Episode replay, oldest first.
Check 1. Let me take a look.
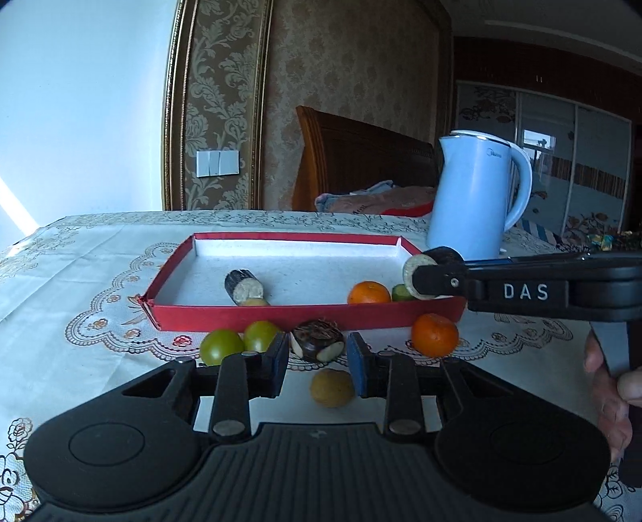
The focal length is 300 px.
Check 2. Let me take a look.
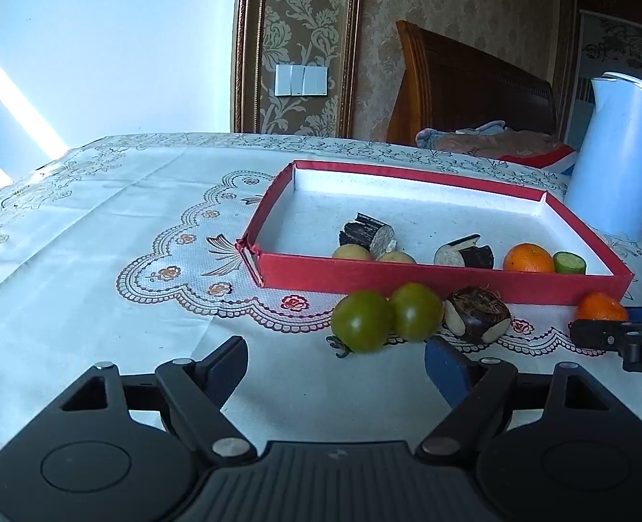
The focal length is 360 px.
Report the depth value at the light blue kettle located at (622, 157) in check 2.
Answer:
34.3 cm
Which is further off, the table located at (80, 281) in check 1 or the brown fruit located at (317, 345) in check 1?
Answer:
The table
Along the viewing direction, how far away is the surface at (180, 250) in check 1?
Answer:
35.1 cm
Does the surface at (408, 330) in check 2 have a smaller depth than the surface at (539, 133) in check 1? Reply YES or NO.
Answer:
YES
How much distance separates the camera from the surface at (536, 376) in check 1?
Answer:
21.3 cm
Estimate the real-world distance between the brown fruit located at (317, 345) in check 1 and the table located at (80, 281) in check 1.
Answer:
32.6 cm
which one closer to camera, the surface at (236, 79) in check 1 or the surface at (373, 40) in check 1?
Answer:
The surface at (236, 79) in check 1
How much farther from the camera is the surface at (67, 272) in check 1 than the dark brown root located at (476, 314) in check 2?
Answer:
12.6 cm
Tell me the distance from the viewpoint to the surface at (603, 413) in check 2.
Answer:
5.4 cm
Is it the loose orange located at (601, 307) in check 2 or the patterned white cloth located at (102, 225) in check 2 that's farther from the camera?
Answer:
The patterned white cloth
